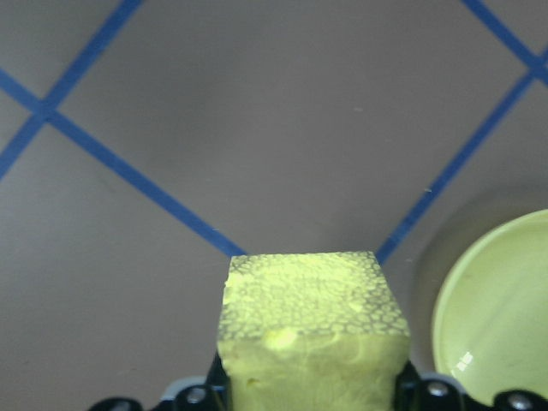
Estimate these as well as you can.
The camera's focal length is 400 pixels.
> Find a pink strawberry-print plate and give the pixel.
There isn't a pink strawberry-print plate in this view.
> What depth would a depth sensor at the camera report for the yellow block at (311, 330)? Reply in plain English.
Close to 0.120 m.
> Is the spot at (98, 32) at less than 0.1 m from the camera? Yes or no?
no
